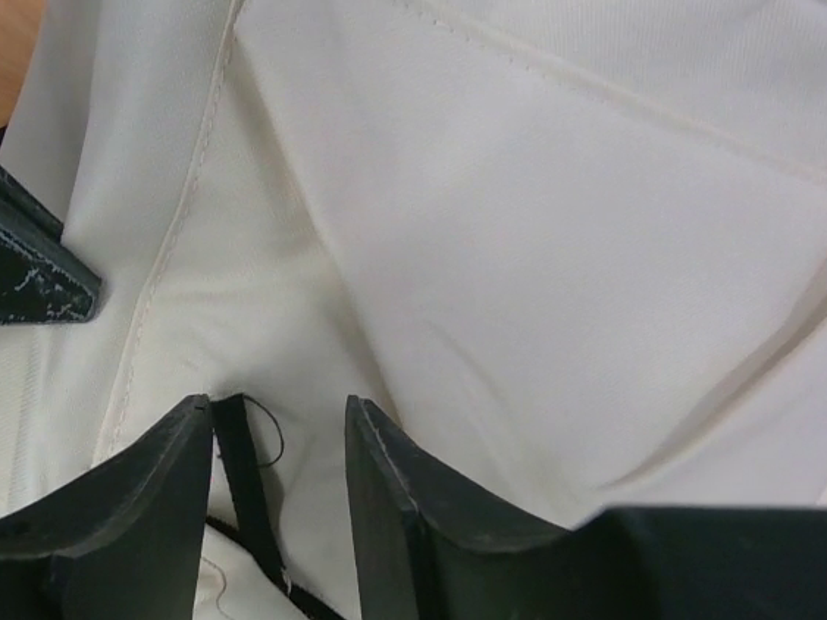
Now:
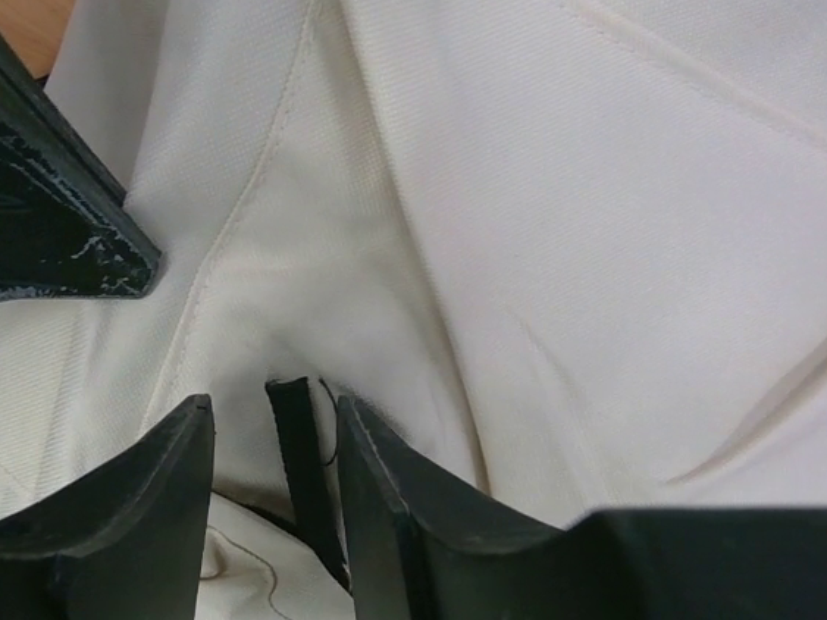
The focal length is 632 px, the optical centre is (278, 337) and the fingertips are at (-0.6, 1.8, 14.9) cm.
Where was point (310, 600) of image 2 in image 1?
[258, 603]
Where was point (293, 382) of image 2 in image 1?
[231, 397]
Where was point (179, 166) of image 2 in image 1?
[109, 203]
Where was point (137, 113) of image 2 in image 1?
[75, 156]
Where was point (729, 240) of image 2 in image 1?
[661, 248]
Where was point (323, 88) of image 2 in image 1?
[236, 127]
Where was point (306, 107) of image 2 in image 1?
[221, 145]
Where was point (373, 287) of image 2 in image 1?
[300, 306]
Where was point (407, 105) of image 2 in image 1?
[316, 136]
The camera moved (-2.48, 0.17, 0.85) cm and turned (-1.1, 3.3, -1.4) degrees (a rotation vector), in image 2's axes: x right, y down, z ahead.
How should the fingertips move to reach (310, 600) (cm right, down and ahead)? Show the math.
Match in image 1: (258, 603)
Lens distortion: small
With the camera's turn undone = (258, 603) rotated by (1.1, -3.3, 1.4) degrees = (215, 589)
Shift in x = 215 − 310 = -95 px
Pixels from centre = 215 − 278 = -63 px
Depth = (focal length × move right − pixels from centre × move ahead) ÷ shift = (632 × (-2.48) − (-63) × 0.85) ÷ (-95) = (-1567.36 − (-53.55)) ÷ (-95) = -1513.81 ÷ (-95) = 15.9 cm
Right of the camera = (x − centre x) × depth ÷ focal length = (310 − 278) × 15.9 ÷ 632 = 0.8 cm
Down from the camera = (y − centre y) × depth ÷ focal length = (600 − 337) × 15.9 ÷ 632 = 6.6 cm
From the fingertips = (right, down, depth) − fingertips = (0.8, 6.6, 15.9) − (-0.6, 1.8, 14.9) = (1.4, 4.8, 1.0) cm
Would closing now pinch that exact spot? no
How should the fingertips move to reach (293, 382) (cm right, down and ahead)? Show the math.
Match in image 1: (231, 397)
Lens distortion: small
With the camera's turn undone = (231, 397) rotated by (1.1, -3.3, 1.4) degrees = (193, 383)
Shift in x = 193 − 293 = -100 px
Pixels from centre = 193 − 278 = -85 px
Depth = (focal length × move right − pixels from centre × move ahead) ÷ shift = (632 × (-2.48) − (-85) × 0.85) ÷ (-100) = (-1567.36 − (-72.25)) ÷ (-100) = -1495.11 ÷ (-100) = 15.0 cm
Right of the camera = (x − centre x) × depth ÷ focal length = (293 − 278) × 15.0 ÷ 632 = 0.4 cm
Down from the camera = (y − centre y) × depth ÷ focal length = (382 − 337) × 15.0 ÷ 632 = 1.1 cm
From the fingertips = (right, down, depth) − fingertips = (0.4, 1.1, 15.0) − (-0.6, 1.8, 14.9) = (1.0, -0.7, 0.1) cm
Would closing now pinch that exact spot? maybe
